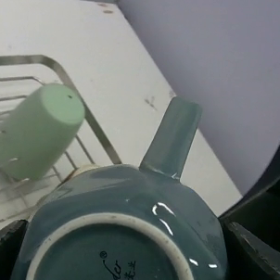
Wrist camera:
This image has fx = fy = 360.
[INFO] the mint green cup located at (x=35, y=129) real width: 0.07 m
[INFO] the mint green cup located at (x=35, y=129) maximum length: 0.12 m
